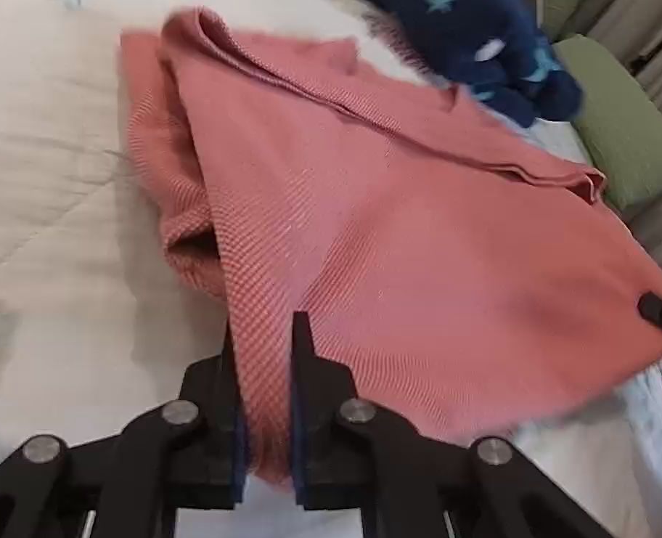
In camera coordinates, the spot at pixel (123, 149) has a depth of 173mm.
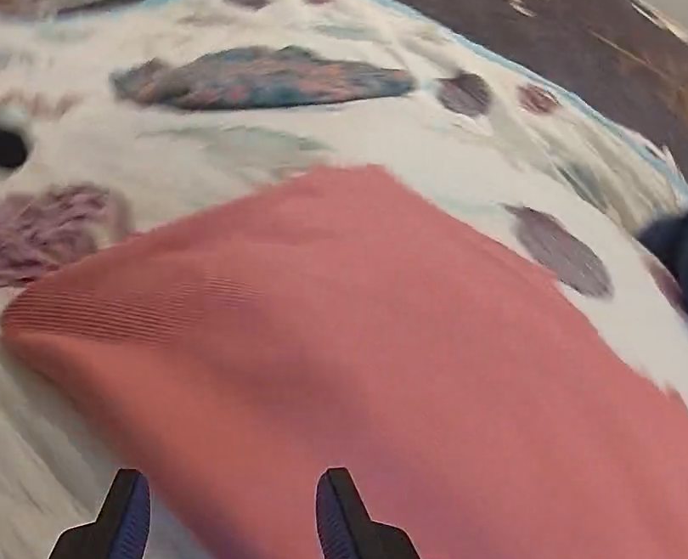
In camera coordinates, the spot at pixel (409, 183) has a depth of 393mm.
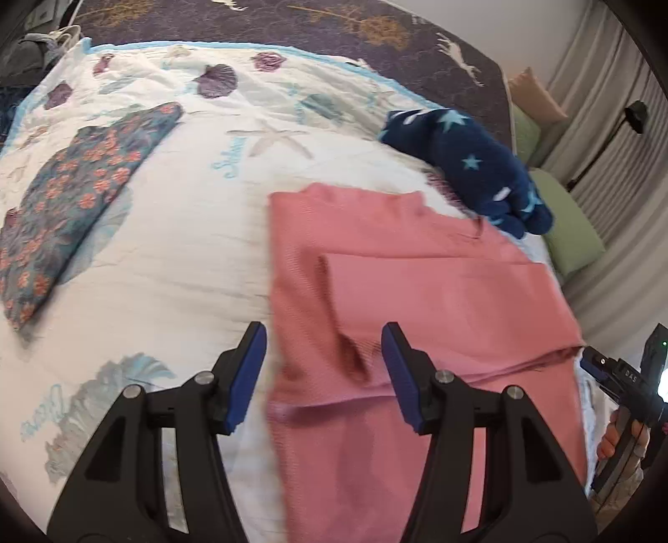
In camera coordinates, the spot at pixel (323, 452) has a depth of 101mm.
